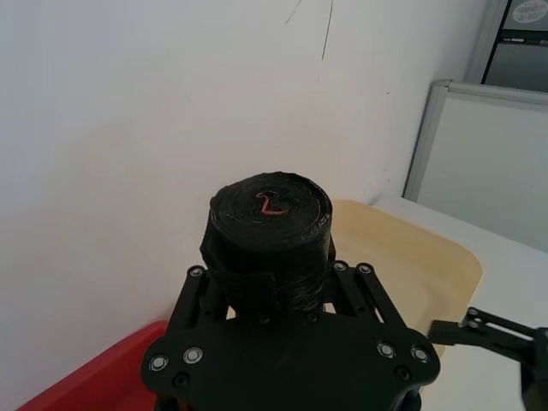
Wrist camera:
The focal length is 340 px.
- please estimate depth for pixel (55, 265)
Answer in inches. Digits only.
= 10
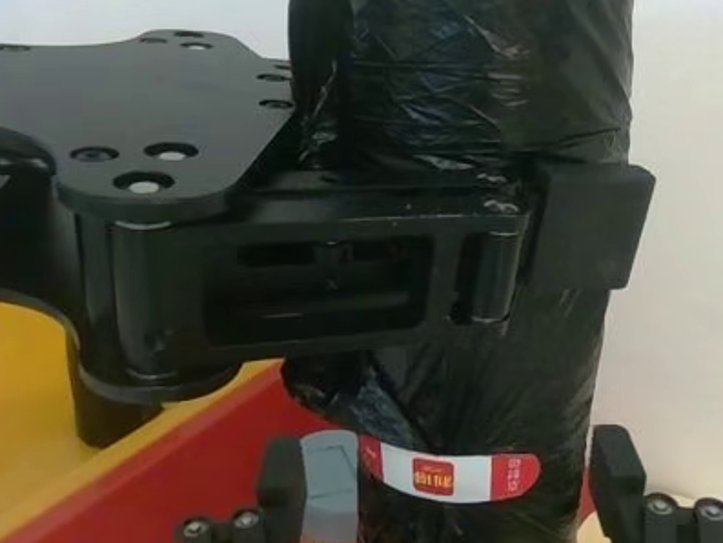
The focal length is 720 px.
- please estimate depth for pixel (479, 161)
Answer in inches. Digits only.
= 4
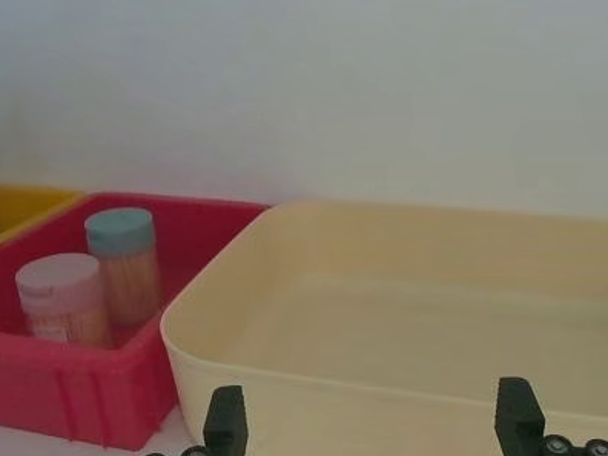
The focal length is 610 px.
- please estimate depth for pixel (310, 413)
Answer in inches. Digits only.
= 10
